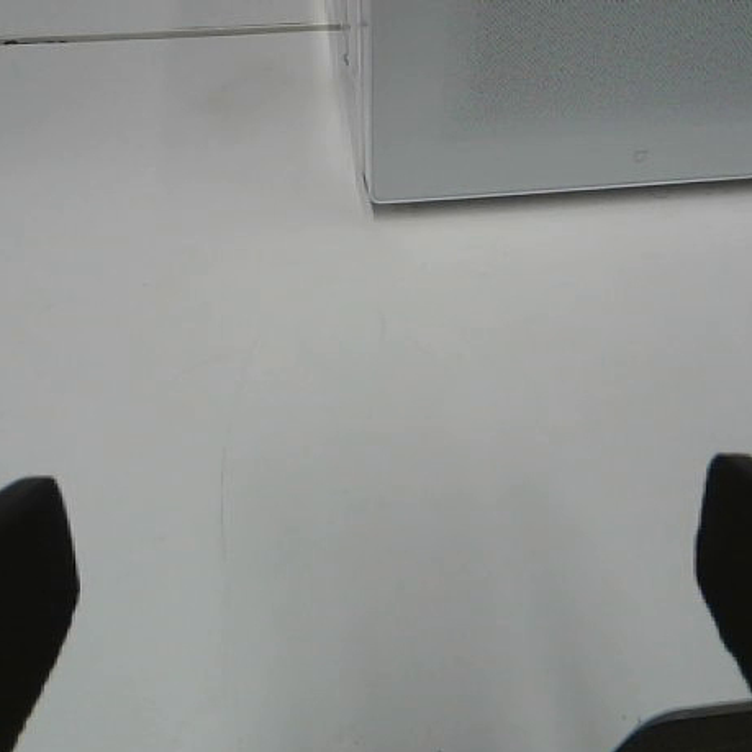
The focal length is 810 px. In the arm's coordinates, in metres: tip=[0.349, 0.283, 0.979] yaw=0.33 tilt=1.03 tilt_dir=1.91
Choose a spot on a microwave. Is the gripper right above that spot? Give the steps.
Microwave: pixel (480, 97)
Spot straight below the gripper: below the picture
Gap right in the picture ≈ 0.056 m
Gap up in the picture ≈ 0.369 m
Picture right, in the arm's axes = (cos(yaw), sin(yaw)) = (cos(0.33), sin(0.33)) = (0.946, 0.324)
Picture up, in the arm's axes = (-sin(yaw), cos(yaw)) = (-0.324, 0.946)
Move = gap right × picture right + gap up × picture up = 0.056 × (0.946, 0.324) + 0.369 × (-0.324, 0.946) = (-0.067, 0.367) m
New position = tip + move = (0.349, 0.283) + (-0.067, 0.367) = (0.282, 0.650) m
Length of the move = √((-0.067)² + 0.367²) = 0.373 m
Lined up (within 0.02 m)? 0.373 ≥ 0.02, so no
